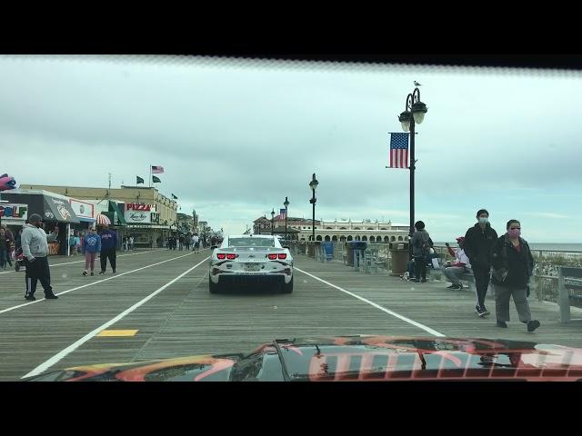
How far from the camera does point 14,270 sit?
84.2 ft

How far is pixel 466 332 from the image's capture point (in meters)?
9.20

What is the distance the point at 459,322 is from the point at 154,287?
31.4 feet

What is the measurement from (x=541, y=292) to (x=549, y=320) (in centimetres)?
327

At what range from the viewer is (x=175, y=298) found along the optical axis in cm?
1421

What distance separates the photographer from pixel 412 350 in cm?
386

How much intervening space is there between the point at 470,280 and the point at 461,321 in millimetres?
5147

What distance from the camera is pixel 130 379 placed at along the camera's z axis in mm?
3367

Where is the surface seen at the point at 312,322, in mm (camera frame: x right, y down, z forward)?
(363, 1771, 10258)

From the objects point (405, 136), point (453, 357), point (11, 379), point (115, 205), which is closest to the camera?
point (453, 357)

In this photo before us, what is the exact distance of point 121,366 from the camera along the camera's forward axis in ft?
12.6

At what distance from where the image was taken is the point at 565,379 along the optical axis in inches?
122

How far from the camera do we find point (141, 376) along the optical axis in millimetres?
3457

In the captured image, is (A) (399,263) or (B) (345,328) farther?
(A) (399,263)

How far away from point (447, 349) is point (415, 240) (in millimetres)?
14148

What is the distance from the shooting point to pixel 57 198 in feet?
143

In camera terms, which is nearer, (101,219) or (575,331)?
(575,331)

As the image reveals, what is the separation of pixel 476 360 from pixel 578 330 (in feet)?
22.9

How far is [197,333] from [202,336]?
29 cm

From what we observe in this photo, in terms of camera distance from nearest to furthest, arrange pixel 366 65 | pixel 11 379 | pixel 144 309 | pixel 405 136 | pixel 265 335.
pixel 11 379, pixel 366 65, pixel 265 335, pixel 144 309, pixel 405 136

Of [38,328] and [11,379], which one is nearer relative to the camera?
[11,379]

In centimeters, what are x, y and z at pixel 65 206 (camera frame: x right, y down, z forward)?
(-1687, -85, 4522)

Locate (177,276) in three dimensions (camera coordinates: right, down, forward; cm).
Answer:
(-408, 211, 2173)
